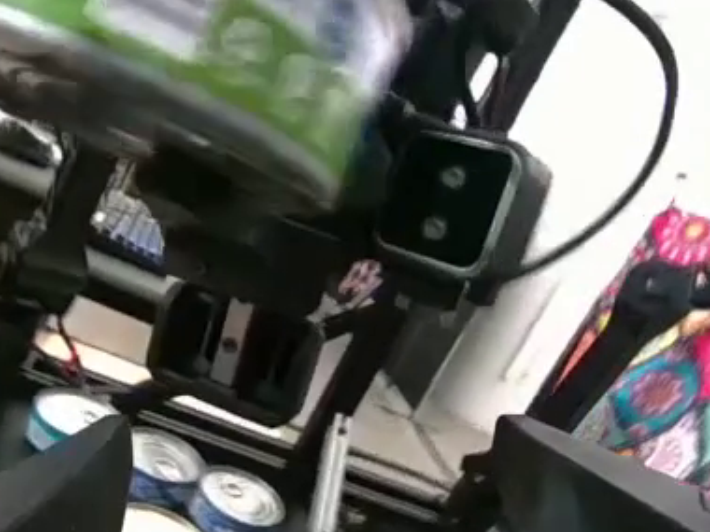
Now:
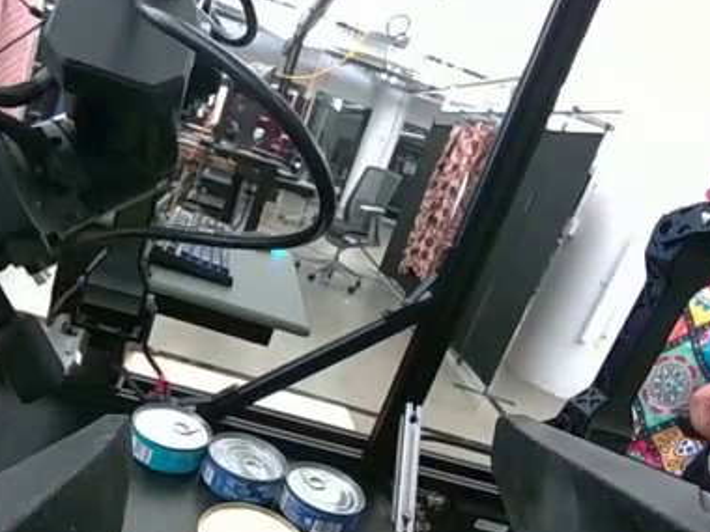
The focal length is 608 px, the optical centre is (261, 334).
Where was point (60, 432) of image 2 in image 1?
out of view
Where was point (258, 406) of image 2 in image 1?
[177, 402]
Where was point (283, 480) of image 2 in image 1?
[196, 484]
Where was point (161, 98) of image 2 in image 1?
moved
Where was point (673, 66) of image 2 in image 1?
[611, 126]
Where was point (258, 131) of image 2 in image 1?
hidden
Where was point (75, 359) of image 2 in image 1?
out of view
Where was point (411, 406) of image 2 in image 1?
[341, 417]
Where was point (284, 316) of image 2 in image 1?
hidden
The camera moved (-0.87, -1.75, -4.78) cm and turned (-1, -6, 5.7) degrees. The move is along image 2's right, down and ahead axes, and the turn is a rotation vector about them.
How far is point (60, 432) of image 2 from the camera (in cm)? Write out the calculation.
In image 1: out of view, so can't triangulate
Depth by eye: about 62.2 cm
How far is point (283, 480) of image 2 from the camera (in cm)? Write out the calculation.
In image 1: (196, 484)
Lens distortion: small
With the camera's turn undone = (196, 484) rotated by (1, 6, -5.7) degrees = (274, 475)
Parallax in x = 274 - 283 = -9 px, too small to triangulate
Depth by eye: about 62.1 cm
